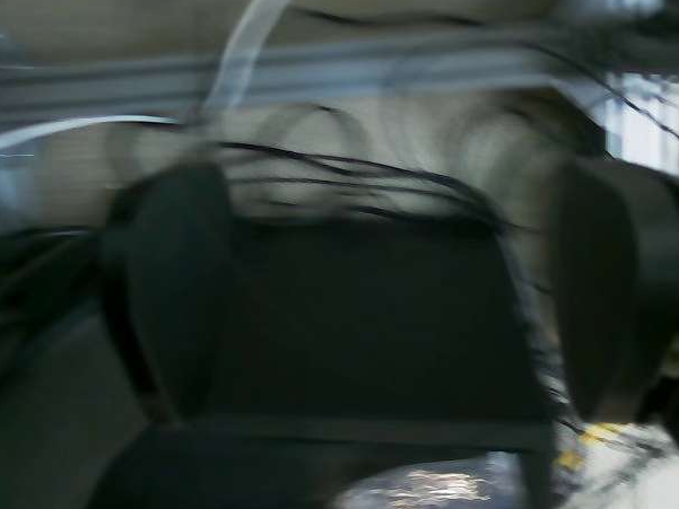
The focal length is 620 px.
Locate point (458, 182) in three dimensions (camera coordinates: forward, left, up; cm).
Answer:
(76.7, -15.3, 9.2)

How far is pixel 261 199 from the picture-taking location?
2.729 feet

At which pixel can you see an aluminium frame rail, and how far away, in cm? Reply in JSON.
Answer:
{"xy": [350, 70], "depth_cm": 75.9}

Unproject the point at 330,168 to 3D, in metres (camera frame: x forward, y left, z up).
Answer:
(0.800, 0.009, 0.112)

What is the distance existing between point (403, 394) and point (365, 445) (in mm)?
36

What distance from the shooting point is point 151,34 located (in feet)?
2.604

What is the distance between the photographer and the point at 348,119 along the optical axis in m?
0.775

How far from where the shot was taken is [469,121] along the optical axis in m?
0.745

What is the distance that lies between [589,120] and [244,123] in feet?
1.423

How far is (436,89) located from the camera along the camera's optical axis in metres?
0.742

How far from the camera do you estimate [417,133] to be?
762 mm

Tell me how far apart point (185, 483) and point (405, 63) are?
21.63 inches

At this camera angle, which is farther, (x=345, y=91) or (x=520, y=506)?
(x=345, y=91)

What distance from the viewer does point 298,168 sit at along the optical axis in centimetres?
80.7

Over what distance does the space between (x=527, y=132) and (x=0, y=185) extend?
2.234 feet

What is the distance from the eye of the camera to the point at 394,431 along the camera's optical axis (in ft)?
1.081

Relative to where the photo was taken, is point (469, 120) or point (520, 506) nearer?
point (520, 506)
